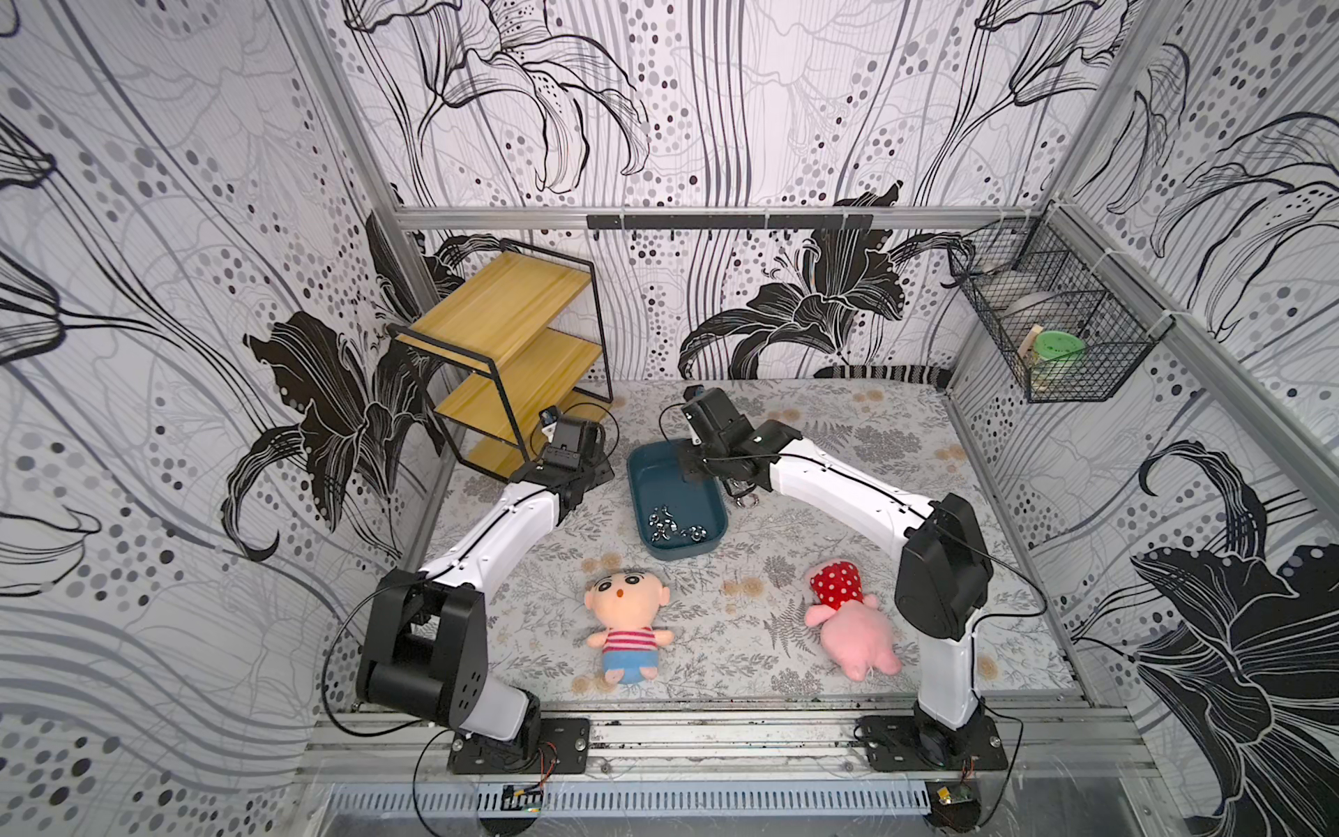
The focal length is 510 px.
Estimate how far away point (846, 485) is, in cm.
55.9
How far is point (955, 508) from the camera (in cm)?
51.6
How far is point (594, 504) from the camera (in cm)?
102.8
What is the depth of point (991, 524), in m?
0.988
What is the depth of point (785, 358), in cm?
123.1
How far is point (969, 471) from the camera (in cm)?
107.1
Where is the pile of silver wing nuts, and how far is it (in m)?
(662, 526), 0.979 m
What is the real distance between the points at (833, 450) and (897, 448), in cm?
14.0
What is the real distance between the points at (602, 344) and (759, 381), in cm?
41.1
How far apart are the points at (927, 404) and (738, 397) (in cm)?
44.3
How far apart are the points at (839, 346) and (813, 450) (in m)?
0.662
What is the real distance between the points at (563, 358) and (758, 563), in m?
0.560
